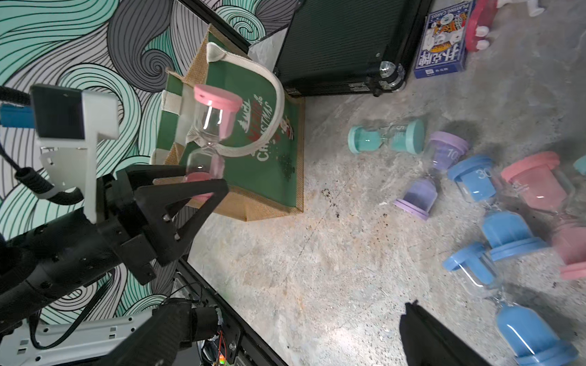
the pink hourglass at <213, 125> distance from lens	9 in.
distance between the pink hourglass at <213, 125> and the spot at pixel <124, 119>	23 in.
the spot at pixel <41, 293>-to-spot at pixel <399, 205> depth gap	5 in.
